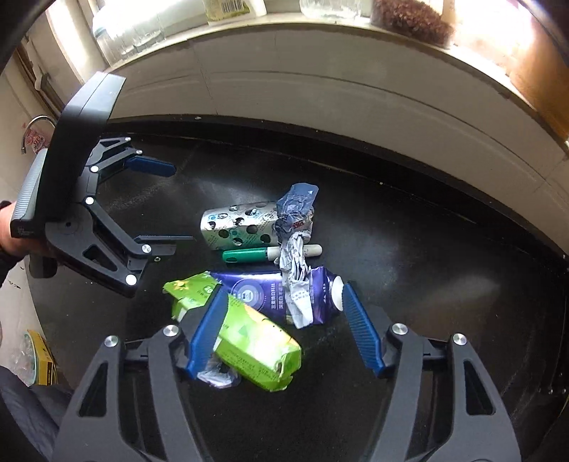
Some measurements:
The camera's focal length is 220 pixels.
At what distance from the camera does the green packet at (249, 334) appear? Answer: 14.9 cm
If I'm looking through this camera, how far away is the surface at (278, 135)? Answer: 24.5 cm
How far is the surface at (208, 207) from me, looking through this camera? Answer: 25.8 cm
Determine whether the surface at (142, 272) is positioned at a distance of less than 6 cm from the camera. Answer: no
